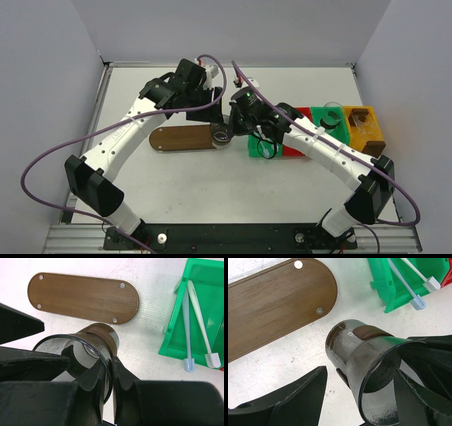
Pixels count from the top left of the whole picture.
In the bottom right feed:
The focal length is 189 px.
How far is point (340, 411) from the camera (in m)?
0.421
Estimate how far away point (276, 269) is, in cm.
28.2
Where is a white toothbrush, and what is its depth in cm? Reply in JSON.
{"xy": [405, 259], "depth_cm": 33.5}
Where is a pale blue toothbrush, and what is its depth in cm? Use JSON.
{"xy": [403, 281], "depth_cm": 34.0}
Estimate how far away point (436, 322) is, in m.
0.441
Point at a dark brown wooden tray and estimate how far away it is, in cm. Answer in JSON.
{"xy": [261, 309], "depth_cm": 29.1}
